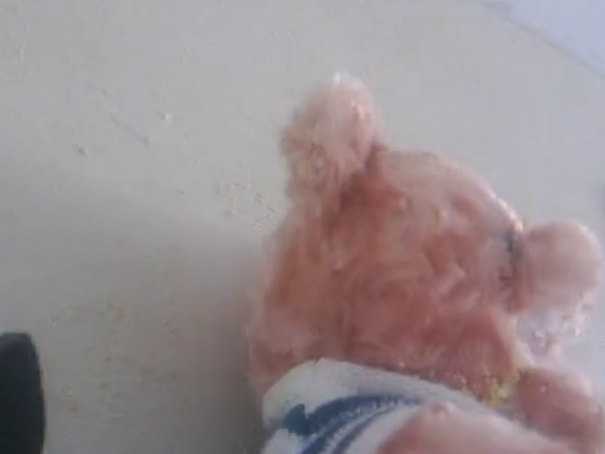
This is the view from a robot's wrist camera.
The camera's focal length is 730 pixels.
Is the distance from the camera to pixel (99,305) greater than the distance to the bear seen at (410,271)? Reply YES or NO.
YES

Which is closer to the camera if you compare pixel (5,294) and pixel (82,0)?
pixel (5,294)

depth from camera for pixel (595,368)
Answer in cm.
42.9

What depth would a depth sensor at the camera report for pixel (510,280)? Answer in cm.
22.3

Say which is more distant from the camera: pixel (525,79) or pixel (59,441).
pixel (525,79)

